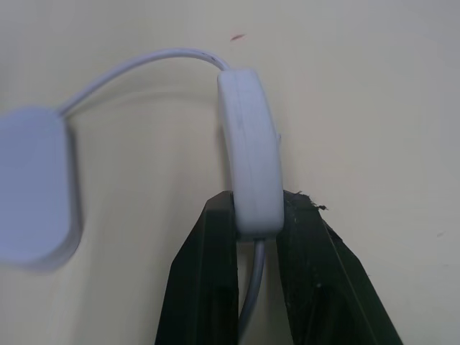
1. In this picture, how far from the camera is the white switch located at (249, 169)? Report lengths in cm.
7.7 centimetres
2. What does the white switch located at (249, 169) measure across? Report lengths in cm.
1.4 centimetres
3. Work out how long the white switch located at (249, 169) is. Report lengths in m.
0.052 metres
